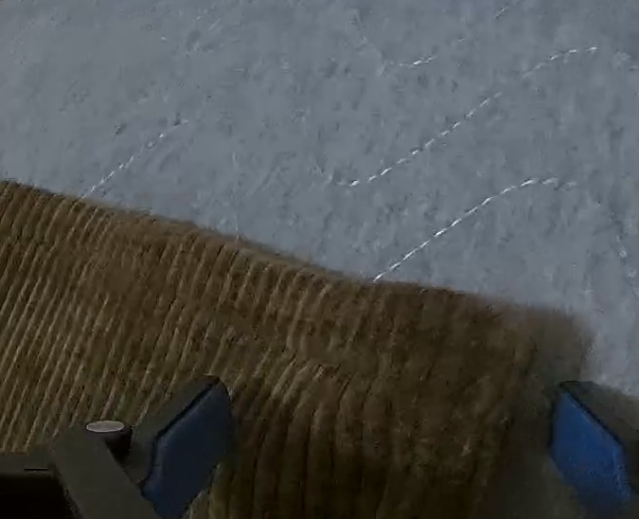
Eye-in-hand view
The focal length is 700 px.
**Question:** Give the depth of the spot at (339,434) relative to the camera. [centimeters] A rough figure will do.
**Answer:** 16

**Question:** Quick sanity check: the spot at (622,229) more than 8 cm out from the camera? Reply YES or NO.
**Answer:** YES.

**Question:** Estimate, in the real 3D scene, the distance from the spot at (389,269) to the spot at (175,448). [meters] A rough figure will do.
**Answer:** 0.10

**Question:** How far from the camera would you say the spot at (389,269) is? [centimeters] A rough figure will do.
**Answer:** 19

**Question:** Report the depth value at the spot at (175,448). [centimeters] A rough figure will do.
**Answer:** 11

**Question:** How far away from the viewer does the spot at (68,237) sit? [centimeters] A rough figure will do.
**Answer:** 24

